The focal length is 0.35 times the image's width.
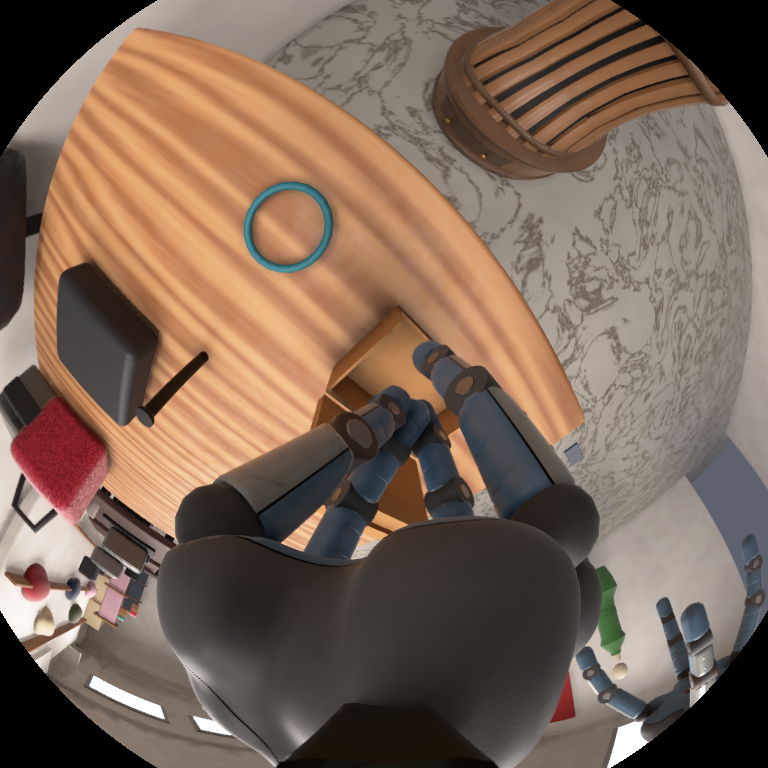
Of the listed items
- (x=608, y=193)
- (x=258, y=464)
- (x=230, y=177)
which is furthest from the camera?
(x=608, y=193)

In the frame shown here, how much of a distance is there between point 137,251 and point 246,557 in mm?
462

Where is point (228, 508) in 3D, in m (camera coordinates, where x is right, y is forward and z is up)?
(-0.034, 0.047, -0.027)

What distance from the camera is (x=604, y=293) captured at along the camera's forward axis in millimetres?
963

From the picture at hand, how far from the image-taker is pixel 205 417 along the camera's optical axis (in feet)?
1.34

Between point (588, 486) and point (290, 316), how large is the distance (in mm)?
2728

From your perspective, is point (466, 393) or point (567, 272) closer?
point (466, 393)

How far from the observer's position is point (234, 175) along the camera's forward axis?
0.702 ft

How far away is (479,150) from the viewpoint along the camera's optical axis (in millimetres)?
603

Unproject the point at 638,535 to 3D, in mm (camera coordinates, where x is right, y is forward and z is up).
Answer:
(4062, 2396, -2418)

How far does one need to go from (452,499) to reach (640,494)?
4196 millimetres

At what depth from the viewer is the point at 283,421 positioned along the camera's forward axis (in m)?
0.41

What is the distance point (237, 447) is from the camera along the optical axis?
0.45m

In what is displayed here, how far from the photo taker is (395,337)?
32.5cm

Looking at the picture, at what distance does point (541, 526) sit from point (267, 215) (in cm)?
34.5

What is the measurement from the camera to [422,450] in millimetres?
162

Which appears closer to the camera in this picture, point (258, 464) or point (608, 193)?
point (258, 464)

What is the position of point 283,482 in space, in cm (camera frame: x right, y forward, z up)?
(-2.5, 6.2, -2.5)

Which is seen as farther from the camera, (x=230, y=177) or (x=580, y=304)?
(x=580, y=304)

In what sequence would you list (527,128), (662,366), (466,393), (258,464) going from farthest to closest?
(662,366) > (527,128) > (466,393) > (258,464)

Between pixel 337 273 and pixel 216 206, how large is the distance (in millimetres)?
184

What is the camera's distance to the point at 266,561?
0.04 metres

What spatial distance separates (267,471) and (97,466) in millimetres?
901
